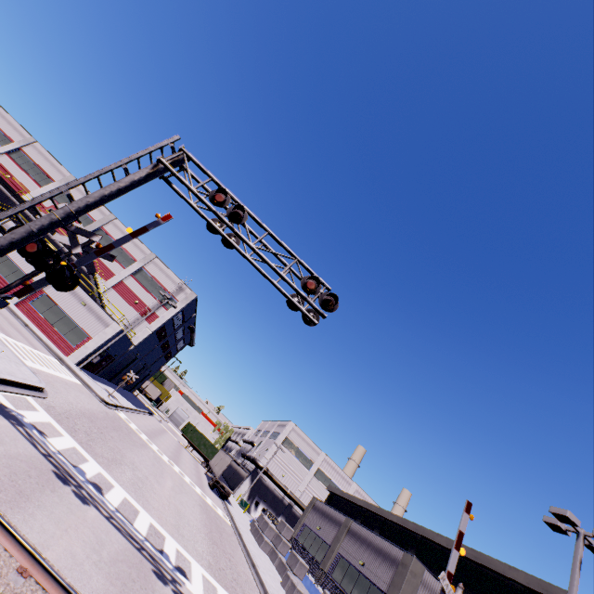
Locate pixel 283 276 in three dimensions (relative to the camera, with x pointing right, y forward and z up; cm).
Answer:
(-45, 984, 69)

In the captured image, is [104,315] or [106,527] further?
[104,315]

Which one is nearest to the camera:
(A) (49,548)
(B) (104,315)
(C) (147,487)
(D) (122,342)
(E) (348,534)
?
(A) (49,548)

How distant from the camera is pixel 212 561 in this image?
1380 centimetres

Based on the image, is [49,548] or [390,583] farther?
[390,583]

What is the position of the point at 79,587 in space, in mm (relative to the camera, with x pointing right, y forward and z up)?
(-4300, 5867, -5730)

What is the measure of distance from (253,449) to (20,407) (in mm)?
58314

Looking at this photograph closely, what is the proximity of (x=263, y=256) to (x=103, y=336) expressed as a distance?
87.2 ft

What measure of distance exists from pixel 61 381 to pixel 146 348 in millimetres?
23825

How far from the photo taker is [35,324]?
90.9 feet

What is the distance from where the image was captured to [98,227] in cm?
4075

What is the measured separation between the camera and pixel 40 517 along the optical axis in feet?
21.8

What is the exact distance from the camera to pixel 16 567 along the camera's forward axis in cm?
480

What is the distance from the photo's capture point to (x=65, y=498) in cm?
809

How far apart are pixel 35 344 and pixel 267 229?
22646 millimetres

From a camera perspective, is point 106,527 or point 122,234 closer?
point 106,527

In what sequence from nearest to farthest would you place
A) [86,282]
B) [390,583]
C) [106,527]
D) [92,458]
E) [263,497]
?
[106,527] < [92,458] < [390,583] < [86,282] < [263,497]

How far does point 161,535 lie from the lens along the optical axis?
1141 centimetres

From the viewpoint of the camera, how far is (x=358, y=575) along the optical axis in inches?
820

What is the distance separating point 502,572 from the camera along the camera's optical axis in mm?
20906

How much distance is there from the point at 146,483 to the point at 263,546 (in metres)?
17.3

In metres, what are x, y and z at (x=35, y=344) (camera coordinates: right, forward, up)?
(-19.44, 22.09, -3.56)

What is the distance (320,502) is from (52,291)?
114 ft
